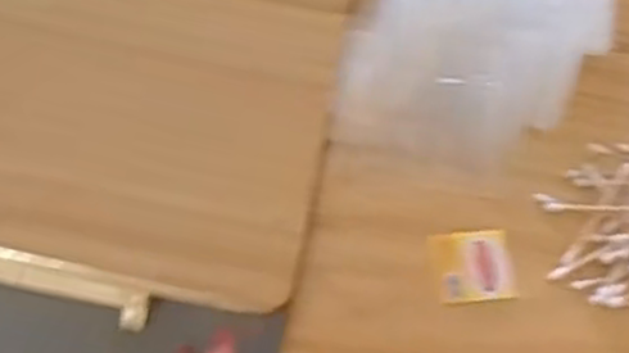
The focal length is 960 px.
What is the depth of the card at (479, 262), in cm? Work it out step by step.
Edge pixels: (434, 265), (513, 266)
Real size: about 4.4 cm
Size in pixels = sqrt((513 - 434)^2 + (266 - 265)^2) = 79 px
Depth = focal length * real size / size in pixels = 960 * 4.4 / 79 = 53.5 cm
